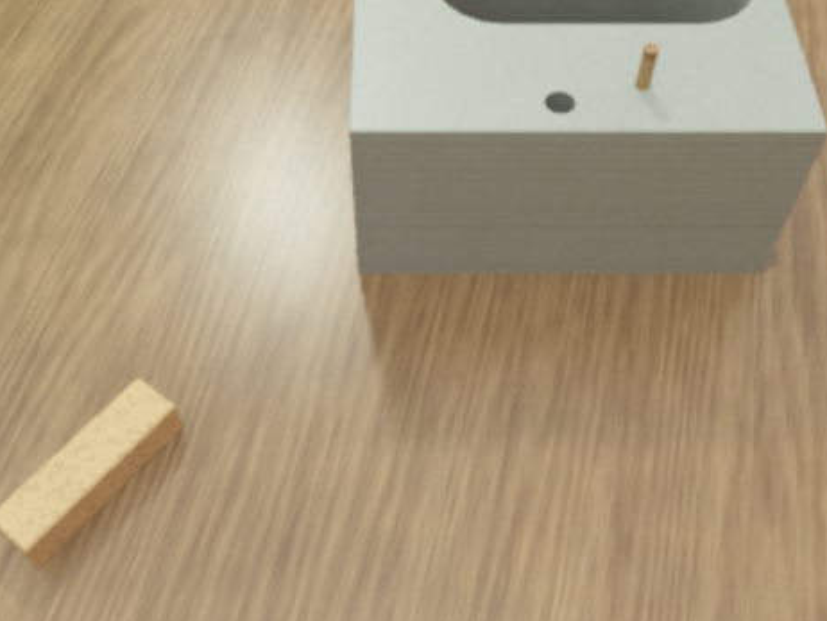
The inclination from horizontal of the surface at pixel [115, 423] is 0 degrees.
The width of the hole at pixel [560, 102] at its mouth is 1.0 cm.
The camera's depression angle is 57 degrees.
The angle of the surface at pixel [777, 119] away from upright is 90 degrees.
